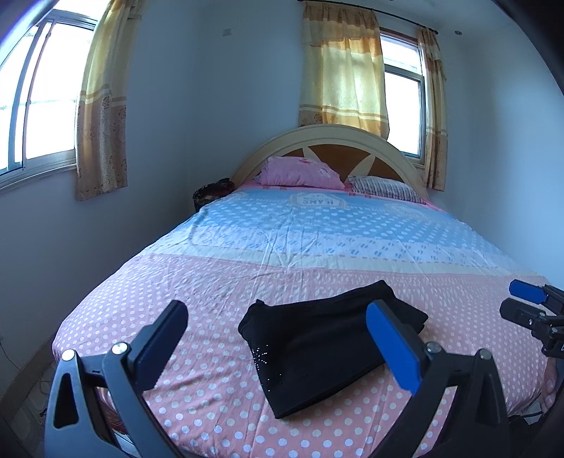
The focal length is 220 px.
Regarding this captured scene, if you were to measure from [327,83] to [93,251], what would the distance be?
2.243 m

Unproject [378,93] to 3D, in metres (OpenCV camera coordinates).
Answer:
(0.987, -1.409, 1.534)

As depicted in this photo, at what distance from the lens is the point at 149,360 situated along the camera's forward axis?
6.2cm

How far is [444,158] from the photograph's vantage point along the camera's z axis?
5.164ft

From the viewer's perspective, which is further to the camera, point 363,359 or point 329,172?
point 329,172

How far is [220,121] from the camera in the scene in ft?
5.971

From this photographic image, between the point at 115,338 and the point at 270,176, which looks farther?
the point at 270,176

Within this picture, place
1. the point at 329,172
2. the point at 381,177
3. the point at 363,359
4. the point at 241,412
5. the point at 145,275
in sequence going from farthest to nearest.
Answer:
the point at 381,177 → the point at 329,172 → the point at 145,275 → the point at 363,359 → the point at 241,412

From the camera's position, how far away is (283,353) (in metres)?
0.253

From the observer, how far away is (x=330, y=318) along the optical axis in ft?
1.021

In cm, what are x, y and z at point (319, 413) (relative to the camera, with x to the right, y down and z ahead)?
(5.4, 20.6, 19.2)

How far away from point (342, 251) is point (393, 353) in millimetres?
546

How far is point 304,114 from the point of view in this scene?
171.4 centimetres

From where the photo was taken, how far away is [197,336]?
0.297 metres

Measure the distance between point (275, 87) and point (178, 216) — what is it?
1524 millimetres

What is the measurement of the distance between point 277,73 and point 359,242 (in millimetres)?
1856

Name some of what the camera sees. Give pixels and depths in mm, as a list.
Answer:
- bed (219, 282): 441 mm
- striped pillow (384, 189): 1534 mm
- pink pillow (300, 173): 1476 mm
- arched headboard (331, 141): 1747 mm

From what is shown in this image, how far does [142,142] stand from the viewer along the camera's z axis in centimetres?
123.8
